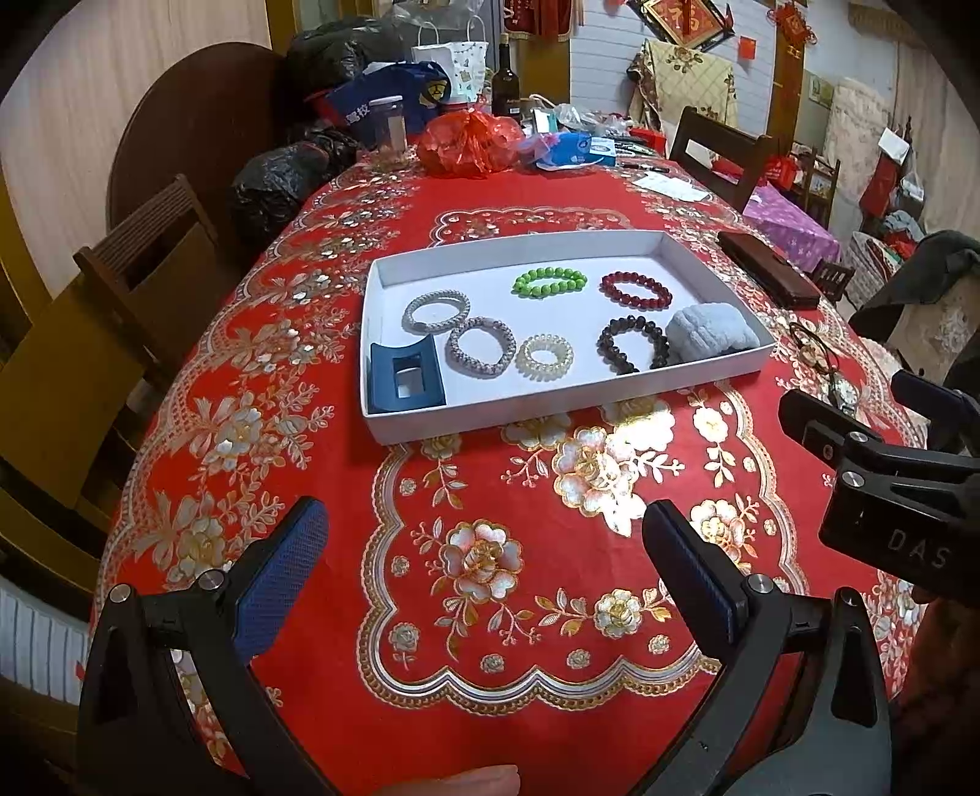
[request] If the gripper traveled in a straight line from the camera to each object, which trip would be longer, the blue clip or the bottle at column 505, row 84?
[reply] the bottle
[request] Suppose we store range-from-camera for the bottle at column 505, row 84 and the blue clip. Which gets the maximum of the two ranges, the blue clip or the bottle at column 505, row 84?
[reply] the bottle
